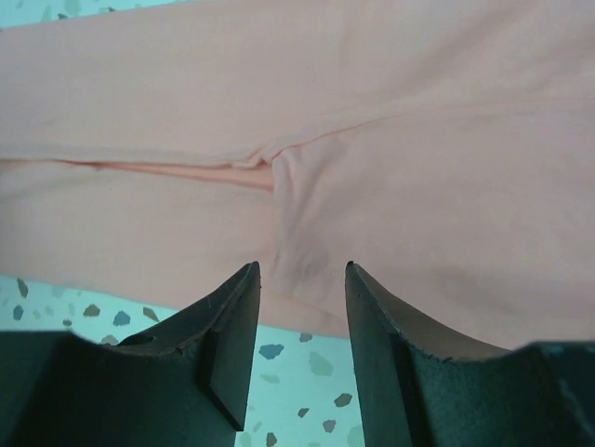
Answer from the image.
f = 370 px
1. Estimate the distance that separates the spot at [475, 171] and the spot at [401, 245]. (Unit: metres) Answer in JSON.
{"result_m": 0.06}
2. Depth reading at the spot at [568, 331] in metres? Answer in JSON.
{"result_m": 0.21}
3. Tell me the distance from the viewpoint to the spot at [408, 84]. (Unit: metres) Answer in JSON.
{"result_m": 0.22}
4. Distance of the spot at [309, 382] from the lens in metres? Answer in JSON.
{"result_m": 0.26}
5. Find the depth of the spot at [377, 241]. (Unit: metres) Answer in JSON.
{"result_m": 0.24}
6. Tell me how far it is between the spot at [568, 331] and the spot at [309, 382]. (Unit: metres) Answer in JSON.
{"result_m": 0.16}
